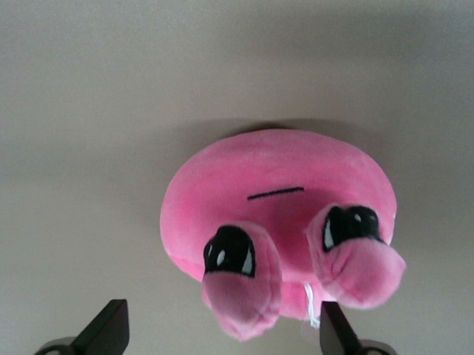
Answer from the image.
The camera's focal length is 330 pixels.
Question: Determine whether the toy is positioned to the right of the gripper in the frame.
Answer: Yes

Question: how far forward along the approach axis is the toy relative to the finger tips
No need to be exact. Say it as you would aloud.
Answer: Three centimetres

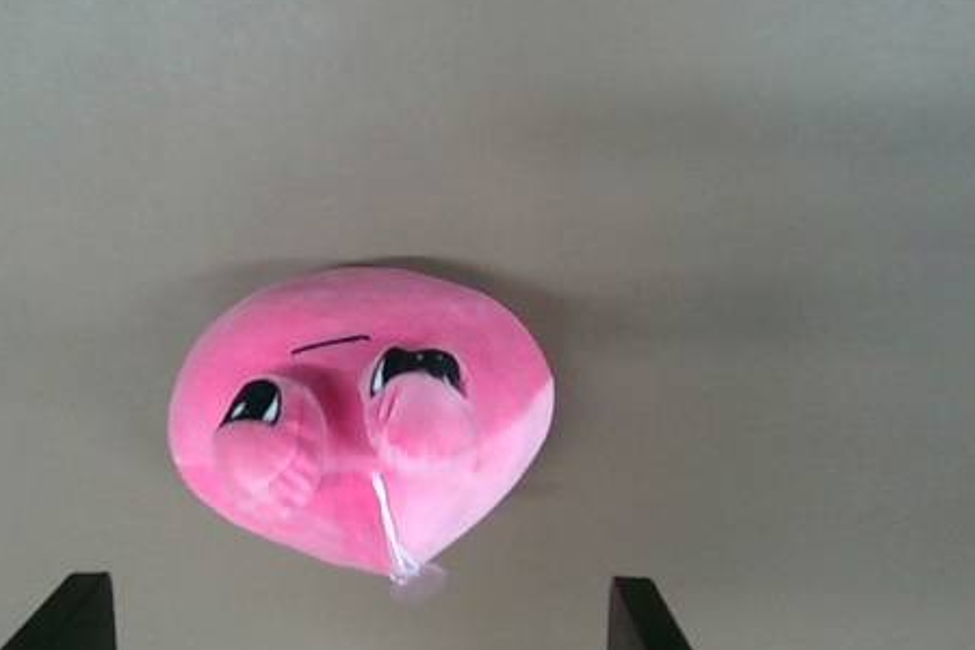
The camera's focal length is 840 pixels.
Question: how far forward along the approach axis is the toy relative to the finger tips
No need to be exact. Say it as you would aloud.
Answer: Fifteen centimetres

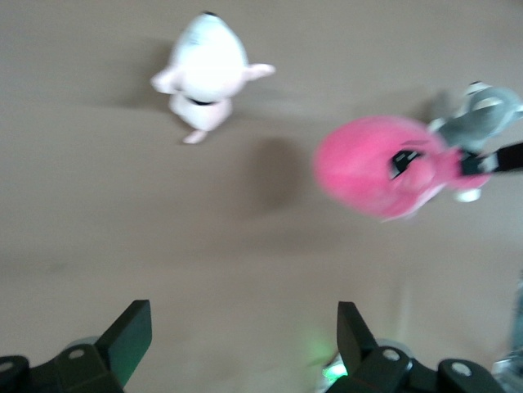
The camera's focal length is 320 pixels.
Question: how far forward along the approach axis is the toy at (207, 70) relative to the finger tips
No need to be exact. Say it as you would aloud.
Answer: Twenty-seven centimetres

